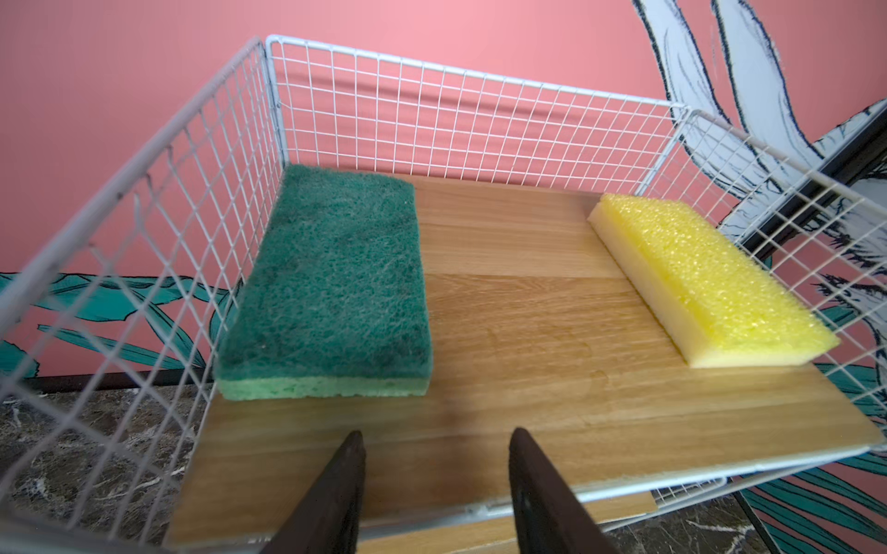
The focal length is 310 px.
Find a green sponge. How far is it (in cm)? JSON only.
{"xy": [328, 333], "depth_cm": 10.8}
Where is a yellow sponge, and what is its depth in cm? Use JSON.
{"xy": [734, 320], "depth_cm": 14.7}
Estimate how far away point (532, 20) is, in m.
0.29
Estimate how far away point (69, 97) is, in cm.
26.7
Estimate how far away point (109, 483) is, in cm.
40.3
